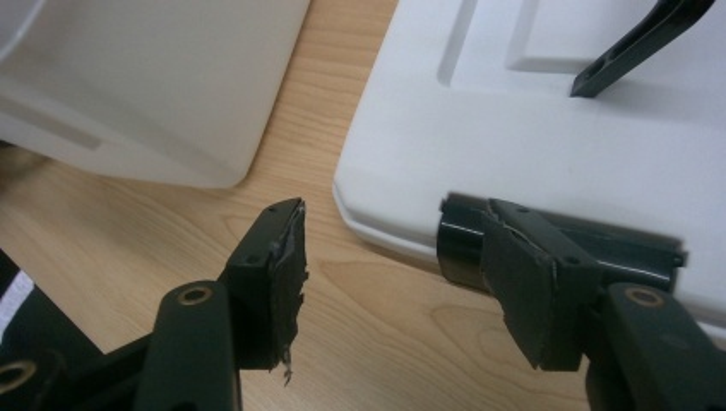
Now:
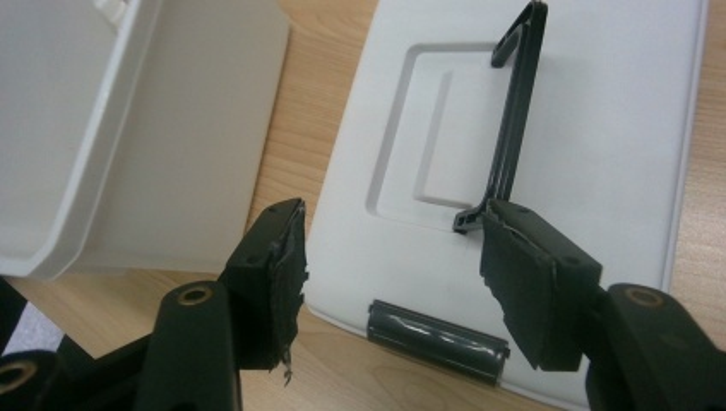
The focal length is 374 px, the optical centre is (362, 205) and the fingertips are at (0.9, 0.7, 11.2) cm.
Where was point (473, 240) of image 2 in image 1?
[609, 104]
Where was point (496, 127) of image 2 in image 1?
out of view
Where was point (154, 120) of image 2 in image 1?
out of view
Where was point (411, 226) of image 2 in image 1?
[506, 96]
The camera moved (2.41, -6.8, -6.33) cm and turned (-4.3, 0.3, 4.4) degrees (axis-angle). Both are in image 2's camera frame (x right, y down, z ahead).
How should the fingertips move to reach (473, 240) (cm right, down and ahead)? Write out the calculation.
Same point in image 1: (609, 104)
Lens distortion: small
With the camera's turn undone = (609, 104) rotated by (4.3, -0.3, -4.4) degrees = (603, 54)
Disparity in y = 54 − 240 = -186 px
Pixels from centre = 54 − 205 = -151 px
Depth = (focal length × move down − pixels from centre × move ahead) ÷ disparity = (374 × (-6.8) − (-151) × (-6.33)) ÷ (-186) = (-2543.2 − 955.83) ÷ (-186) = -3499.03 ÷ (-186) = 18.8 cm
Right of the camera = (x − centre x) × depth ÷ focal length = (473 − 362) × 18.8 ÷ 374 = 5.6 cm
Down from the camera = (y − centre y) × depth ÷ focal length = (240 − 205) × 18.8 ÷ 374 = 1.8 cm
Offset = (right, down, depth) − fingertips = (5.6, 1.8, 18.8) − (0.9, 0.7, 11.2) = (4.7, 1.1, 7.6) cm
Between the fingers? no
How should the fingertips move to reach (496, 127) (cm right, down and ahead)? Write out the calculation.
Same point in image 1: out of view, so can't triangulate
Depth ≈ 19.6 cm
Right of the camera = (x − centre x) × depth ÷ focal length = (496 − 362) × 19.6 ÷ 374 = 7.0 cm
Down from the camera = (y − centre y) × depth ÷ focal length = (127 − 205) × 19.6 ÷ 374 = -4.1 cm
Offset = (right, down, depth) − fingertips = (7.0, -4.1, 19.6) − (0.9, 0.7, 11.2) = (6.1, -4.8, 8.4) cm
Between the fingers? no
